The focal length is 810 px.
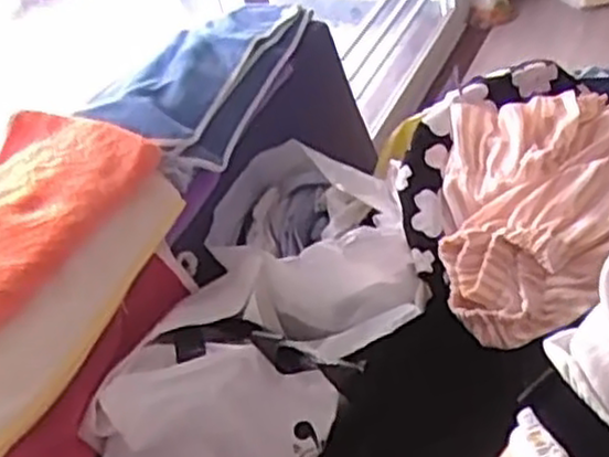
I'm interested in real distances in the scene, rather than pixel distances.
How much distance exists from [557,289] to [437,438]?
0.19 metres

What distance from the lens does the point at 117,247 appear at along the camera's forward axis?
794mm

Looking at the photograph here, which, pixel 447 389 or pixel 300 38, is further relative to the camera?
pixel 300 38

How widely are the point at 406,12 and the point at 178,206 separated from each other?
1.22 m

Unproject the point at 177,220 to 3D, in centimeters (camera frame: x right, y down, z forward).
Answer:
(-12.7, -0.8, 84.7)

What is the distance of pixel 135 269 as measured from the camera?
2.642ft

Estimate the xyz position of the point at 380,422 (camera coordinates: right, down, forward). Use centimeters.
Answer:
(7.1, 18.2, 76.2)

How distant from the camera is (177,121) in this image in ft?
2.82

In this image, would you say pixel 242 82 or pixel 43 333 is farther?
pixel 242 82

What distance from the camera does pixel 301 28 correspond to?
3.320ft

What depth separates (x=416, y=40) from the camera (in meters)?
2.01

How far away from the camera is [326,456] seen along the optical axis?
29.27 inches

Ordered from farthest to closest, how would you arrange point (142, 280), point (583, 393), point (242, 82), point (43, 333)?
point (242, 82), point (142, 280), point (43, 333), point (583, 393)

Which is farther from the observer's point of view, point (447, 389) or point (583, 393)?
point (447, 389)

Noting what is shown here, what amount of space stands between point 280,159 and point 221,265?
16.2 cm

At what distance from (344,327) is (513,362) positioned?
17.4 cm

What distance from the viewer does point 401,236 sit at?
845 millimetres

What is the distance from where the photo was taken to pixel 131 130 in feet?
2.74

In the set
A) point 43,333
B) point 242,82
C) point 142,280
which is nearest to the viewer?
point 43,333

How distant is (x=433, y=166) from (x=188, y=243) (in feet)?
0.91

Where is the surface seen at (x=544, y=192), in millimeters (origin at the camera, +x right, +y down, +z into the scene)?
(241, -36, 796)

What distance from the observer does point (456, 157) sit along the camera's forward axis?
85.8cm

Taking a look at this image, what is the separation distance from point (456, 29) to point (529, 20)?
254 millimetres
